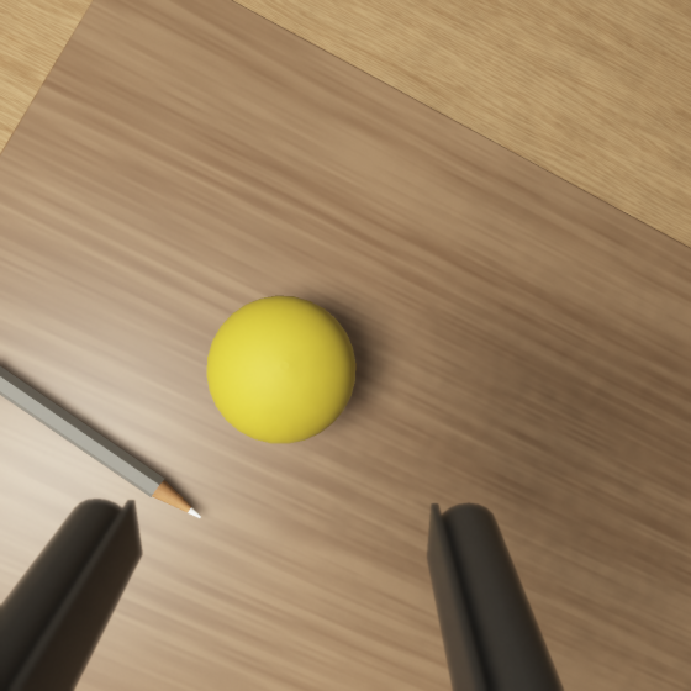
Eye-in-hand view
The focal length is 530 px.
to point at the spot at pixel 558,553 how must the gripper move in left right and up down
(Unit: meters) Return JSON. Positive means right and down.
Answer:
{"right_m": 0.125, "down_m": 0.143}
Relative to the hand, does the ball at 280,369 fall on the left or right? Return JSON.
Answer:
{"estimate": "left"}
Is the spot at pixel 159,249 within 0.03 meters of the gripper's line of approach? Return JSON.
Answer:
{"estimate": false}
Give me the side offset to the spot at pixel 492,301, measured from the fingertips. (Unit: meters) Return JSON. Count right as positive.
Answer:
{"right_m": 0.092}
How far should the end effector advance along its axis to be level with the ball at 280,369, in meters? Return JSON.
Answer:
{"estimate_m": 0.117}
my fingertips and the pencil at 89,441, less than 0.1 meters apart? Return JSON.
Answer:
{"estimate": false}
